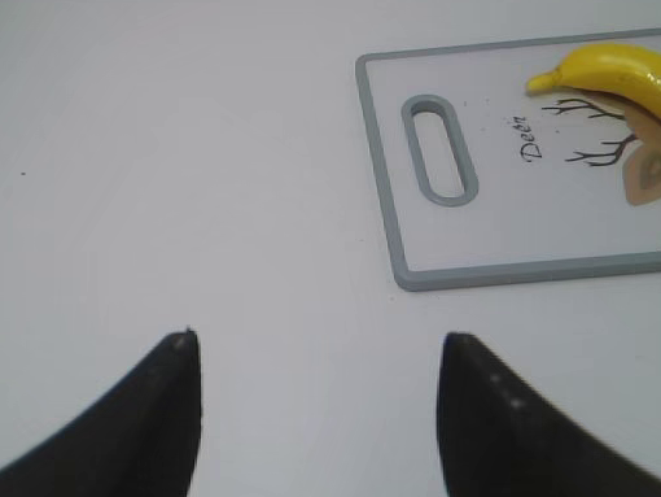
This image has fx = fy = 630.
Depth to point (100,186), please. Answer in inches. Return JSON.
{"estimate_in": 17.6}
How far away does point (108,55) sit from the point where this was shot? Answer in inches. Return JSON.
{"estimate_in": 21.3}
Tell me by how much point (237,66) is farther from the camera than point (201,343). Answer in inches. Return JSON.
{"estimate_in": 6.0}
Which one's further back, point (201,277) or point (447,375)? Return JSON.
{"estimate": "point (201,277)"}
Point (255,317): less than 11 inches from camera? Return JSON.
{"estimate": false}
